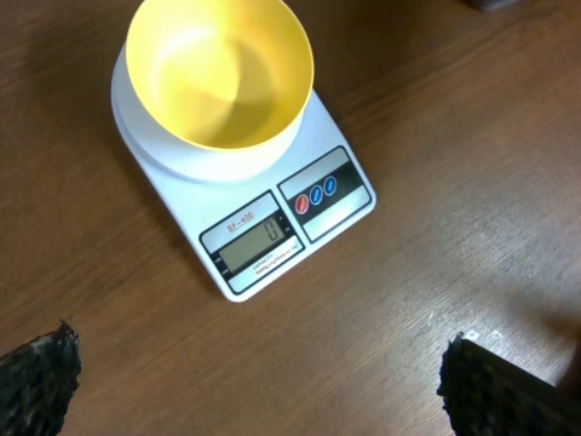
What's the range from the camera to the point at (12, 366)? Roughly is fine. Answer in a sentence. The point at (12, 366) appears at a camera distance of 7 cm.
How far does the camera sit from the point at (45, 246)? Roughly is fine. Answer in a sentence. The distance between the lens and the point at (45, 246) is 28 cm.
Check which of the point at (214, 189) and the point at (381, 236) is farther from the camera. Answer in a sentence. Out of the point at (214, 189) and the point at (381, 236), the one further from the camera is the point at (381, 236).
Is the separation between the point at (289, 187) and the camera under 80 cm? Yes.
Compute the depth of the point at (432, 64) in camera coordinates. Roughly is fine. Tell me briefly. The depth at the point at (432, 64) is 39 cm.
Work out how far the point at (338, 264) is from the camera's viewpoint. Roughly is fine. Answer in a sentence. Seen from the camera, the point at (338, 264) lies at a depth of 34 cm.
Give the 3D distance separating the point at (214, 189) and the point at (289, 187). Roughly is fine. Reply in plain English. Straight-line distance, the point at (214, 189) to the point at (289, 187): 6 cm.
